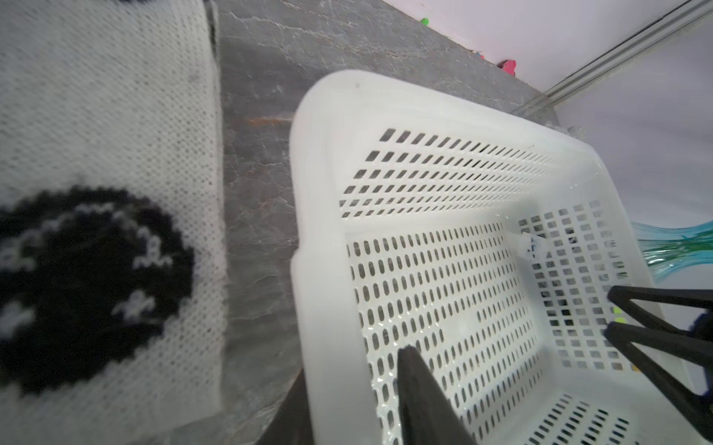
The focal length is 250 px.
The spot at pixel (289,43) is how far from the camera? 0.216 meters.
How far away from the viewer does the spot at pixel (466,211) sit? 0.252 meters.
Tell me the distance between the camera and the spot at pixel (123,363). 0.085 meters.
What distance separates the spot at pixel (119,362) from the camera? 0.085 meters.
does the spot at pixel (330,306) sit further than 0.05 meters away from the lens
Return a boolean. True
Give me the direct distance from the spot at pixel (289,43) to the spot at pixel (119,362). 0.231 meters.
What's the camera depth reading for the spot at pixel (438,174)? 0.166 meters.
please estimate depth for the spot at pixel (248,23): 0.200 meters.
